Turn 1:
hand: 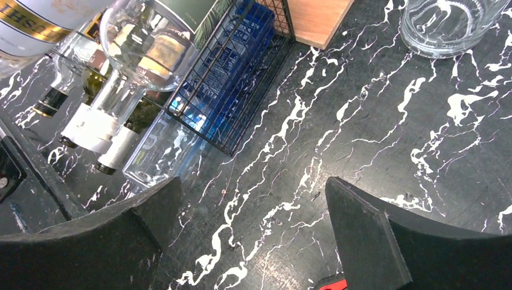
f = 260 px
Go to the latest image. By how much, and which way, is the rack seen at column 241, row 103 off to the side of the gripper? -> My estimate is 0.7 in to the left.
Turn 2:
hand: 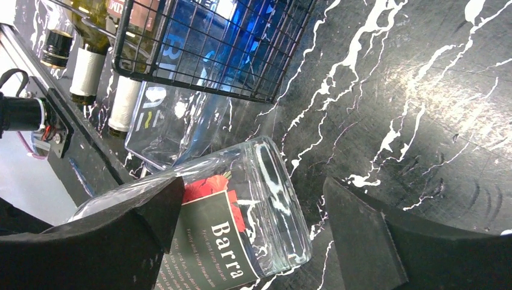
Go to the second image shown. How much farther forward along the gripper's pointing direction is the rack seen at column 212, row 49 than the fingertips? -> 3.7 in or so.
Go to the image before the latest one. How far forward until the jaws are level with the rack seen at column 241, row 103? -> 8.5 in.
